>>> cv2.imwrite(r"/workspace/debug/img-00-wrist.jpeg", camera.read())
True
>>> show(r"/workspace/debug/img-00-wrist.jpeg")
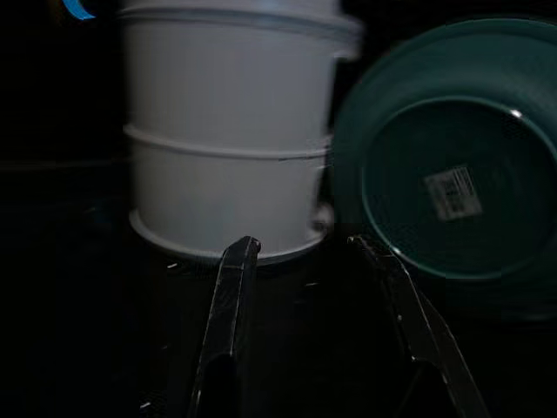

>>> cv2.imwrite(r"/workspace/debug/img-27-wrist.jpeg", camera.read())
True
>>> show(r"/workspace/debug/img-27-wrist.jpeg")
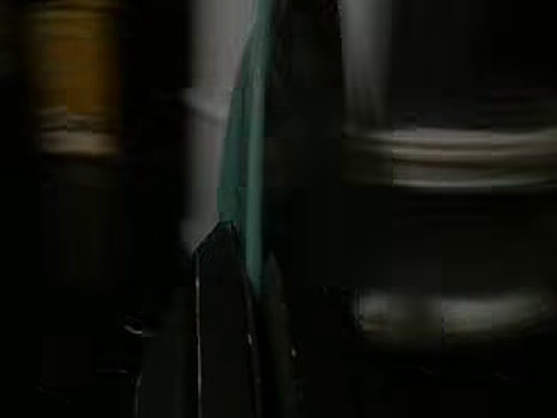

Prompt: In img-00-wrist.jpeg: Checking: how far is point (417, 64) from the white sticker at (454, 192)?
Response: 9.9 centimeters

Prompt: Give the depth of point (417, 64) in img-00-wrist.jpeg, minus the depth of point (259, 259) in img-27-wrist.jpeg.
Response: 17.0 centimeters

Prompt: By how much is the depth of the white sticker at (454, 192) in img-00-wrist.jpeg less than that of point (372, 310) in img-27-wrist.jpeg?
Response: 9.3 centimeters

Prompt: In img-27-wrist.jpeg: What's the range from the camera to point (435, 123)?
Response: 31.5 centimeters

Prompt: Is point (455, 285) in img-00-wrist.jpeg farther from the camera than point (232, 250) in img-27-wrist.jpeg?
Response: yes

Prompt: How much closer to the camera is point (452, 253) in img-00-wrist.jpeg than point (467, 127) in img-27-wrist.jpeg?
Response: 5.5 centimeters

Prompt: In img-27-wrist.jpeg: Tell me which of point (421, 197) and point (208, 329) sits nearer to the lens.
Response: point (208, 329)

